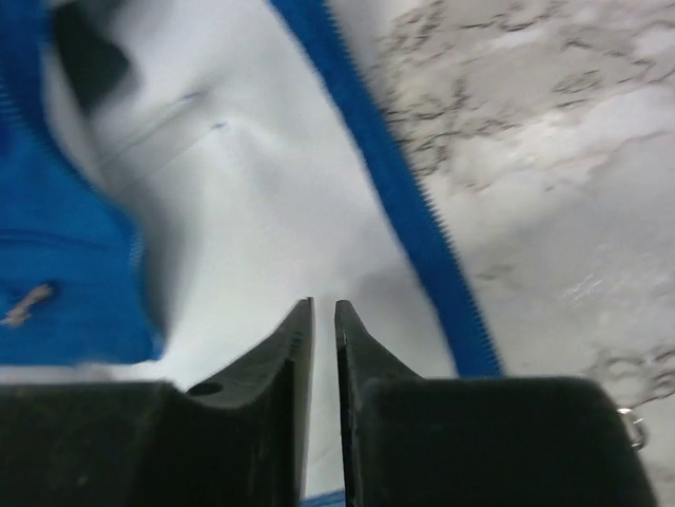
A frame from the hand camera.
<question>Tell me the sideways offset of the blue zipper tape at (308, 18) relative to the end effector. Measure in mm. Roughly is fine. Answer in a sentence.</question>
<answer>The TCP must translate sideways to align with the blue zipper tape at (308, 18), by 5 millimetres left.</answer>
<question>Hey, is the zipper teeth at (479, 319) within 40 millimetres of your fingertips right now?</question>
<answer>nope</answer>
<question>Fingertips: closer than 100 millimetres to the metal zipper slider at (17, 316)?</question>
<answer>nope</answer>
<question>Would the hand remain short of the blue zipper tape at (308, 18) following a 90 millimetres forward move along its axis?</question>
<answer>nope</answer>
